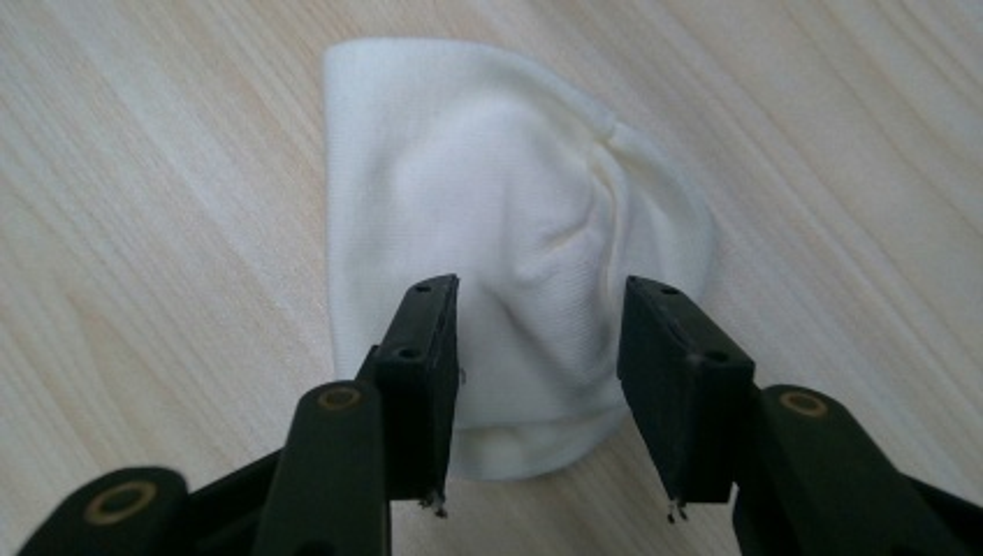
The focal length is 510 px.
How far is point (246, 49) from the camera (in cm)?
12.4
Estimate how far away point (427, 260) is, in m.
0.101
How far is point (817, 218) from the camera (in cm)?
12.0
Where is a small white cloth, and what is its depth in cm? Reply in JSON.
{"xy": [499, 188], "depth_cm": 11.7}
